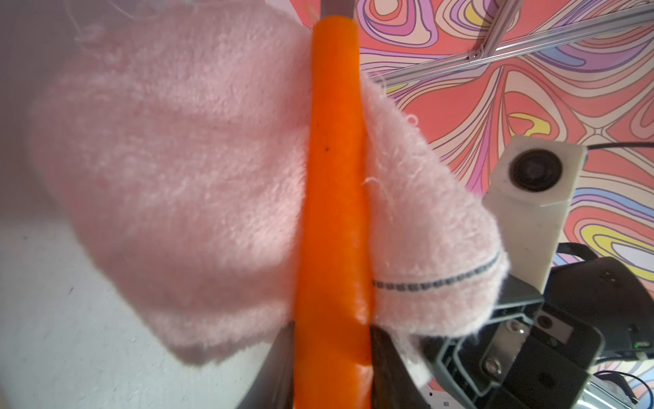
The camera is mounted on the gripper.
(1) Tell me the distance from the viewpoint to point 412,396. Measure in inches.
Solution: 2.3 inches
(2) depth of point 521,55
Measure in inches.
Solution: 26.3 inches
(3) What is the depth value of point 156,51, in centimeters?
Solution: 6.9 centimeters
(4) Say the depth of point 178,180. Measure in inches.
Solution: 2.5 inches
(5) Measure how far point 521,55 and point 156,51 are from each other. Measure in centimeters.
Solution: 93.4 centimeters
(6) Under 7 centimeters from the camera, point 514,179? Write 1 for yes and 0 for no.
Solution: 0
